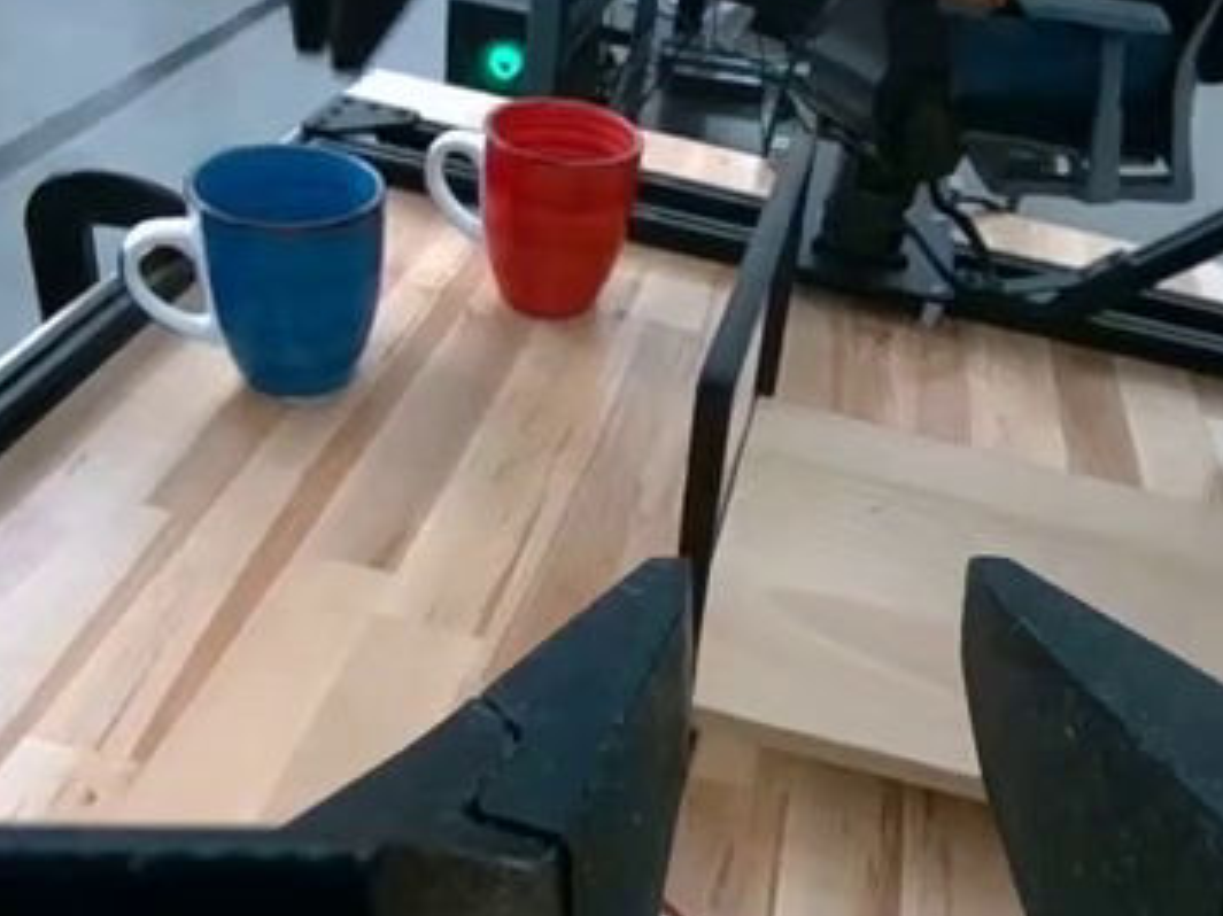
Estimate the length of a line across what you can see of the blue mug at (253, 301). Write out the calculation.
Physical span ≈ 11.7 cm
Edges: (253, 146), (253, 387)
Span in the image = 387 - 146 = 241 px
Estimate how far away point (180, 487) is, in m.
0.493
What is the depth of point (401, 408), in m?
0.563
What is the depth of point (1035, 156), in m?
1.979
